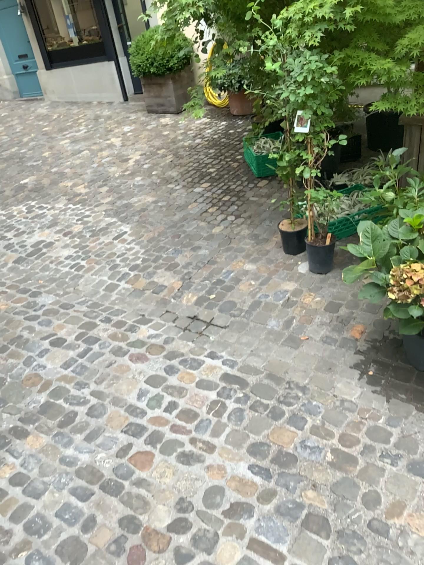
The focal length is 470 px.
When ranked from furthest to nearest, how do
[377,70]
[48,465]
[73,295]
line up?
1. [73,295]
2. [377,70]
3. [48,465]

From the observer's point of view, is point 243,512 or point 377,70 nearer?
point 243,512

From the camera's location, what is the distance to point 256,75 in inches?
136

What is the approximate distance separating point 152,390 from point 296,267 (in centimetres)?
131

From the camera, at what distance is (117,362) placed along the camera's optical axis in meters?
2.46

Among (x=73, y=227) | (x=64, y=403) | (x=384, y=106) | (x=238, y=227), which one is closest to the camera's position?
(x=64, y=403)

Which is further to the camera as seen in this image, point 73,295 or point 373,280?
point 73,295

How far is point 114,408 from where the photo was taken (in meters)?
2.17

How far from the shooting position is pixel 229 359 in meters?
2.39

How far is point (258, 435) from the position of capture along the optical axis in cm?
194

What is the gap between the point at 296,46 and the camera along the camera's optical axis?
268 centimetres

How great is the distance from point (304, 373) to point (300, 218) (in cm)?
110

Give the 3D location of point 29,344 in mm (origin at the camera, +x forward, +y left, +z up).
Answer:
(2707, 1043, -389)

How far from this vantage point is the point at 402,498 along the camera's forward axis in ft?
5.34

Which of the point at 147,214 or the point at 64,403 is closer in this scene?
the point at 64,403

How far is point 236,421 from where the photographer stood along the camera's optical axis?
6.61ft

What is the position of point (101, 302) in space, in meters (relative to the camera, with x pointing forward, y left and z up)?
(3.00, 0.69, -0.17)

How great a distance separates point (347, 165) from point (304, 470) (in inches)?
127

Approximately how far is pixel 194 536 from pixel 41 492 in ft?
2.13

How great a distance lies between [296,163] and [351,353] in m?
1.26

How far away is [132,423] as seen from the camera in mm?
2074

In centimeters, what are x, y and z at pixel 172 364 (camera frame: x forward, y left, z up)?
(239, 20, -44)

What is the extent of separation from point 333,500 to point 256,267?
1.71 metres
